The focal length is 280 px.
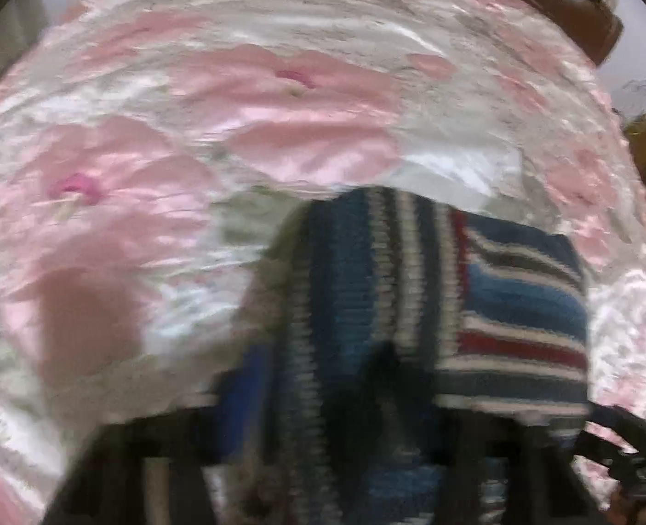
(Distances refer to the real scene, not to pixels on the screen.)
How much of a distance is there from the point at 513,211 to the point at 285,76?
10.25 inches

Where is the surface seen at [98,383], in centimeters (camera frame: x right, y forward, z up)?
(-12.9, 11.2, -6.6)

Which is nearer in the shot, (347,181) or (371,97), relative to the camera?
(347,181)

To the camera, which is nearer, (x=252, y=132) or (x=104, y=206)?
(x=104, y=206)

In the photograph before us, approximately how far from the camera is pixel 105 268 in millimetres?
134

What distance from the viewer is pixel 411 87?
0.253m

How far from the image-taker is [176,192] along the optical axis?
160 millimetres

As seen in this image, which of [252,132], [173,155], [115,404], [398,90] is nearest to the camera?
[115,404]

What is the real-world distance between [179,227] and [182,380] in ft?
0.292

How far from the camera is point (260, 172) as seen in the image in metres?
0.179

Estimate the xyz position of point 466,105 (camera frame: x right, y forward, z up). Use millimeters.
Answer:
(174, 276, 195)

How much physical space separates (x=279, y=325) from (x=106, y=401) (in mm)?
115

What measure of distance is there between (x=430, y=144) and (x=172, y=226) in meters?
0.222

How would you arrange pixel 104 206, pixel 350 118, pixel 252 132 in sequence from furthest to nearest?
pixel 350 118
pixel 252 132
pixel 104 206

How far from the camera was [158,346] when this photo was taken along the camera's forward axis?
0.131 m

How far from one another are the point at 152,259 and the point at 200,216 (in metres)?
0.039

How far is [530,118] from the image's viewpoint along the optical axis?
1.081 feet

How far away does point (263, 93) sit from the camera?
0.656 feet

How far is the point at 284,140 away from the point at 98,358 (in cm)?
18.9

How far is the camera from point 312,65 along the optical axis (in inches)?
8.85

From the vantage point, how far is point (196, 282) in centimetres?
14.8

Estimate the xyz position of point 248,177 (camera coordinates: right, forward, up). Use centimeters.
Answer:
(-4.9, 17.6, 5.6)

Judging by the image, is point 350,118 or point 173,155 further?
point 350,118
